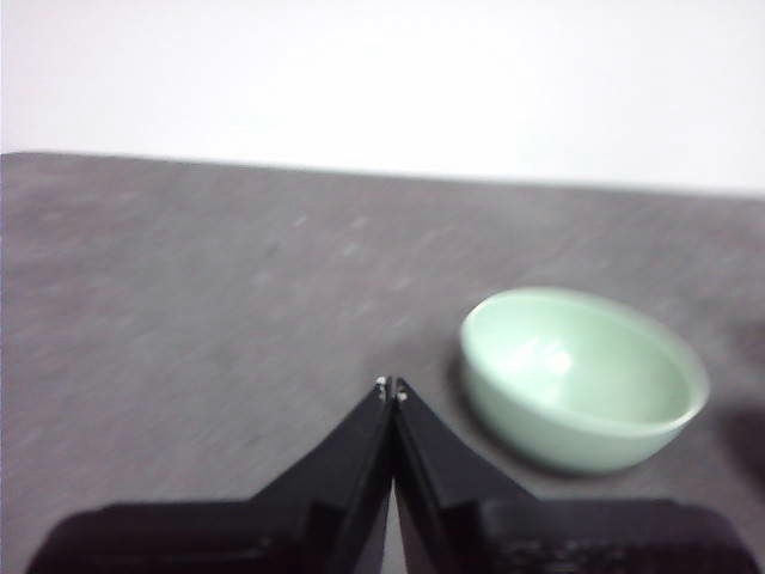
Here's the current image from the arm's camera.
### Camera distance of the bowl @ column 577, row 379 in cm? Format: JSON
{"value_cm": 36.5}

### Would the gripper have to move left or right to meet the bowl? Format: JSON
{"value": "right"}

